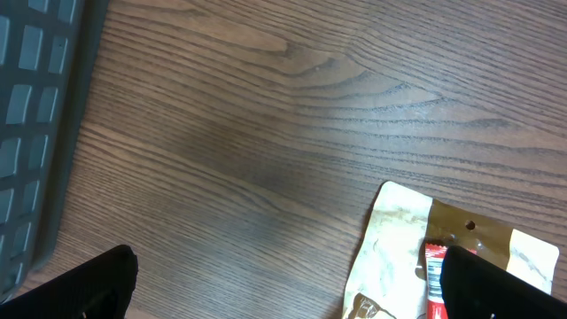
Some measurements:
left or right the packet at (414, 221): Right.
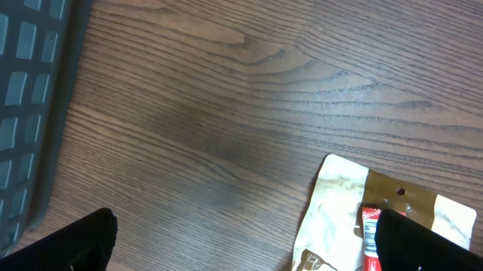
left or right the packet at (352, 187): Right.
